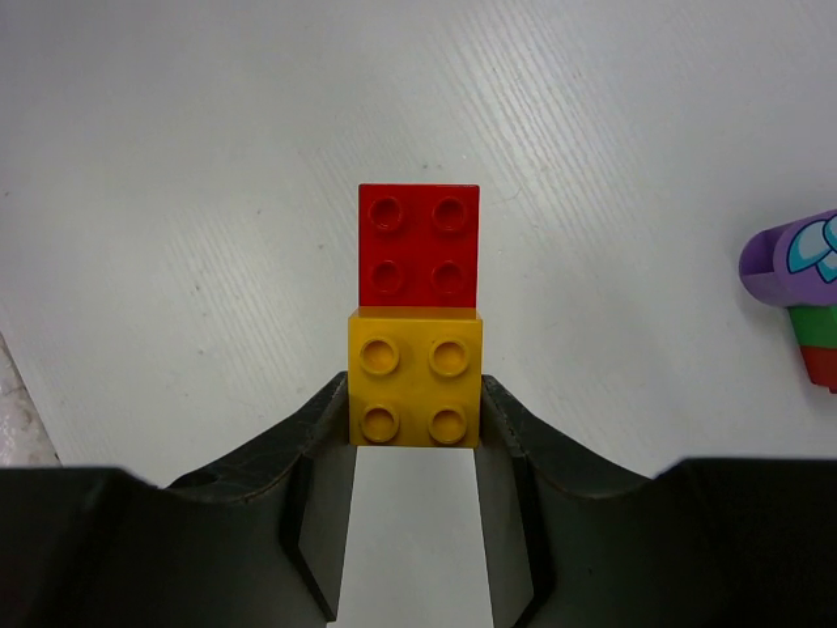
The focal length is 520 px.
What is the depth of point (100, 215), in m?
0.289
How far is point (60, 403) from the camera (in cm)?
29.2
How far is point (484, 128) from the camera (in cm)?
26.1
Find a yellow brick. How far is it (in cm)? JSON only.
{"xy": [413, 356], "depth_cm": 12.0}
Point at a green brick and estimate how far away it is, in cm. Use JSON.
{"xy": [815, 323], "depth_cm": 22.4}
